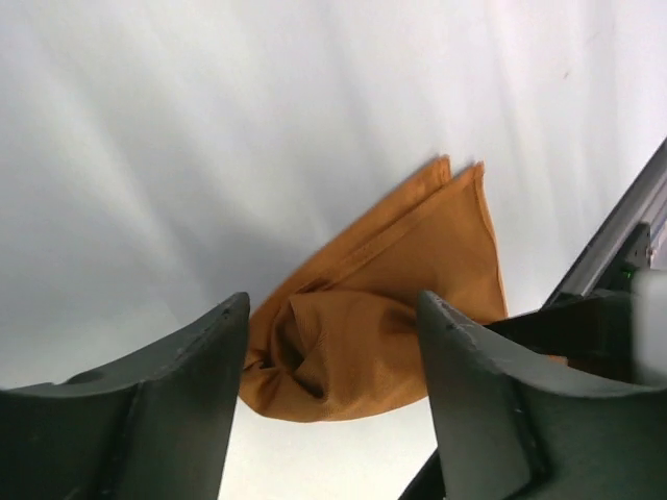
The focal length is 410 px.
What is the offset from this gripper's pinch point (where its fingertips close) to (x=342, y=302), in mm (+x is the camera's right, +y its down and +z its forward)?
(5, 7, 46)

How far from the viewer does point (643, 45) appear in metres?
0.416

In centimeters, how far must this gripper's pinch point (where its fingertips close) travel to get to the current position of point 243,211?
5.0

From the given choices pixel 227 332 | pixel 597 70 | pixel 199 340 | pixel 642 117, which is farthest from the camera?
pixel 642 117

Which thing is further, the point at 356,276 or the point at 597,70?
the point at 597,70

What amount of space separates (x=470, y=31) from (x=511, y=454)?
0.786 feet

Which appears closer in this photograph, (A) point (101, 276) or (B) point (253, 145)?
(A) point (101, 276)

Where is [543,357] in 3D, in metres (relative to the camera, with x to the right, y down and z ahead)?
(0.044, 0.023, 0.085)

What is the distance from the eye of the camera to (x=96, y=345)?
0.136 meters

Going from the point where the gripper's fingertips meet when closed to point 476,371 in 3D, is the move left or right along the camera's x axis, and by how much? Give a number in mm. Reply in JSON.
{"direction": "right", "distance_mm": 33}

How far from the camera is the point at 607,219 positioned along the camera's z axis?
16.54 inches

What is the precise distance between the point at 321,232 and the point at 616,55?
37.3 cm

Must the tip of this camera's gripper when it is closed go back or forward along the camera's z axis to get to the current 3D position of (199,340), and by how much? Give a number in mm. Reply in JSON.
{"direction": "back", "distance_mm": 51}

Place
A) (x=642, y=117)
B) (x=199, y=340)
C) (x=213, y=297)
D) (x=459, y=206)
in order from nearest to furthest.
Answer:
1. (x=199, y=340)
2. (x=213, y=297)
3. (x=459, y=206)
4. (x=642, y=117)

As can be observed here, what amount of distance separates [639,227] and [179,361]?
534 mm

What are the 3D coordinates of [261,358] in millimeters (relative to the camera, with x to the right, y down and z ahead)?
(-33, 47, 177)

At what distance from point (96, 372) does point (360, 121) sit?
0.156m

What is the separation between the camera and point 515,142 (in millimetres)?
286

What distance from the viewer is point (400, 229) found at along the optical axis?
22.0 cm

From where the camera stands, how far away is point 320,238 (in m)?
0.189

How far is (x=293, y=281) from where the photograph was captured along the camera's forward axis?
0.600 ft

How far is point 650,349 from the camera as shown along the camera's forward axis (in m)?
0.131

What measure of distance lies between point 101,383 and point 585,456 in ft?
0.250

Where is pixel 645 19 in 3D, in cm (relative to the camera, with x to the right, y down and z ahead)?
(31.4, -23.3, 40.9)

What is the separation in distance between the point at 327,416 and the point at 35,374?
0.375 feet

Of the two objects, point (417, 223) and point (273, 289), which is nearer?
point (273, 289)

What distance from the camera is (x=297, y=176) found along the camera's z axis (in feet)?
0.580
